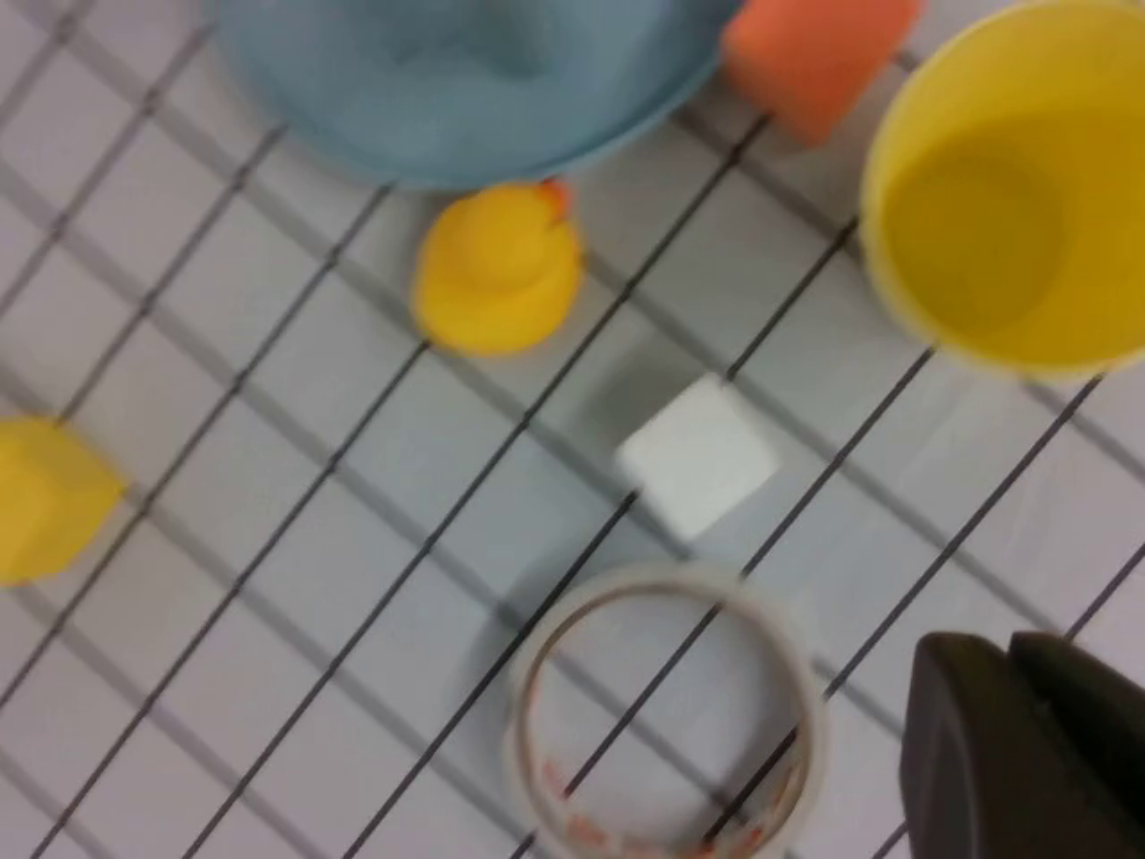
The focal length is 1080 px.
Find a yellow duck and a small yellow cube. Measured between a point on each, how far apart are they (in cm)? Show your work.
Yellow duck: at (498, 269), depth ≈ 30.6 cm
Small yellow cube: at (47, 501), depth ≈ 32.3 cm
Difference across the image ≈ 14.9 cm
Depth difference = 32.3 − 30.6 = 1.7 cm
Total distance = √(difference across the image² + depth difference²) = √(14.9² + 1.7²) = 15.0 cm
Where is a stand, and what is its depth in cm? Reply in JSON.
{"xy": [448, 88], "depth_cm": 34.0}
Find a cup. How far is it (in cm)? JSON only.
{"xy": [1009, 188], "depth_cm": 31.1}
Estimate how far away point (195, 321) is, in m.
0.35
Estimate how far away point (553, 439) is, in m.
0.33
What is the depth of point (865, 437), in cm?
31.9
